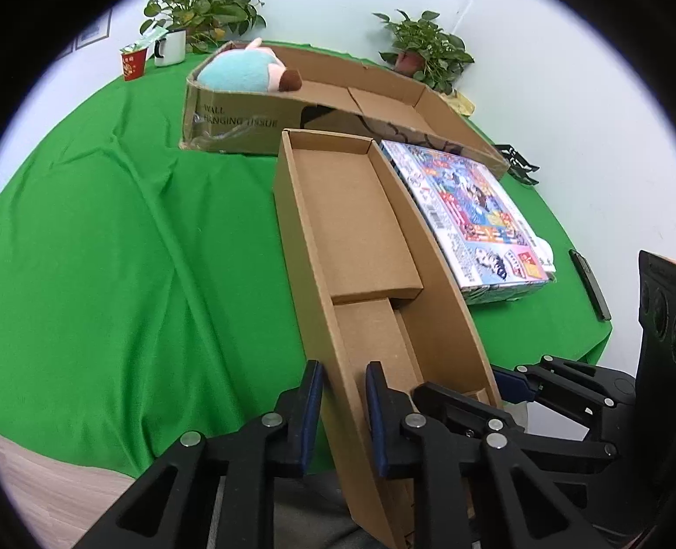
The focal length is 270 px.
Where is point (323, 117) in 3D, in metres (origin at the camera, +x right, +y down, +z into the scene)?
(-0.015, -0.157, 0.235)

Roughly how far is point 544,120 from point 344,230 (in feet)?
2.873

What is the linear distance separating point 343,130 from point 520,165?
669 mm

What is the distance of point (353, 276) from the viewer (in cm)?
15.9

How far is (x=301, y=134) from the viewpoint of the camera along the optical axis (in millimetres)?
194

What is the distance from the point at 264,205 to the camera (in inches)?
8.84

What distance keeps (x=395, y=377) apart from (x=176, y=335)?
136 millimetres

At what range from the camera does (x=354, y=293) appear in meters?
0.153

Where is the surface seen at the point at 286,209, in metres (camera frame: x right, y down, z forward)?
(-0.036, -0.045, 0.180)

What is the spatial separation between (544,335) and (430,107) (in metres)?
0.516

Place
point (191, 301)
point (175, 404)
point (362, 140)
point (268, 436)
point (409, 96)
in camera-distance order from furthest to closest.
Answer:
1. point (409, 96)
2. point (362, 140)
3. point (191, 301)
4. point (175, 404)
5. point (268, 436)

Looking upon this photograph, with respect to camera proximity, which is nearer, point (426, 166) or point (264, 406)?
point (264, 406)

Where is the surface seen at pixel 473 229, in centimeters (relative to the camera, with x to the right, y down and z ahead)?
(11.9, -4.2, 21.3)

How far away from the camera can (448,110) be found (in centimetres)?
44.5

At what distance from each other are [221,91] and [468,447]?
29.4cm

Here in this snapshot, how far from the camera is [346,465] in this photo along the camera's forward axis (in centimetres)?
10.9

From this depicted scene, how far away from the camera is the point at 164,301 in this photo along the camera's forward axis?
0.505 feet

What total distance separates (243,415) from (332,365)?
0.067m

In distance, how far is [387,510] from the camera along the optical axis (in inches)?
2.99

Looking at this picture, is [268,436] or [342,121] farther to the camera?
[342,121]

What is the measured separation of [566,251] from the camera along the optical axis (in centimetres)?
45.7

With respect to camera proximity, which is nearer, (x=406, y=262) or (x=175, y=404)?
(x=175, y=404)

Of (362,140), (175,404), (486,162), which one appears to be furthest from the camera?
(486,162)
